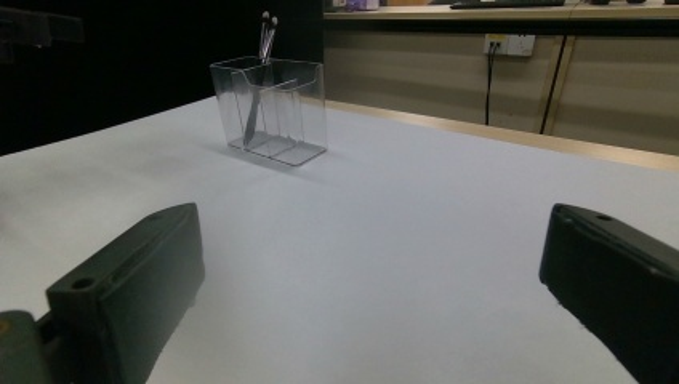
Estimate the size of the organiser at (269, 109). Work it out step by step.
Physical size: about 11.7 cm
Opposite edges: (268, 61), (268, 157)
Size in pixels = 157 - 61 = 96 px
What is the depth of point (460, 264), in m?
0.239
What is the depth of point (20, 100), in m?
0.633
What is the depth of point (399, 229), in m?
0.278
